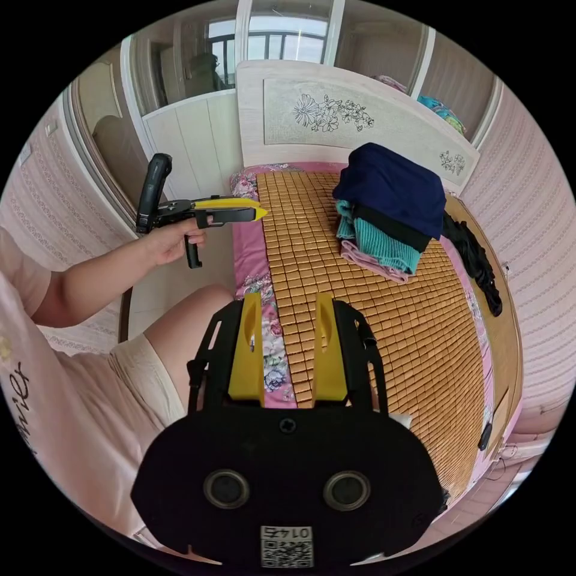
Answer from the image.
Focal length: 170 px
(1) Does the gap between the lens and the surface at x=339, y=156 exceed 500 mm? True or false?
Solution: True
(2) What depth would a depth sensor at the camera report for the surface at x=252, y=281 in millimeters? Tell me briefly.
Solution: Close to 421 mm.
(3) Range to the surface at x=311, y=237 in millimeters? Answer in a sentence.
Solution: It's roughly 479 mm from the lens.
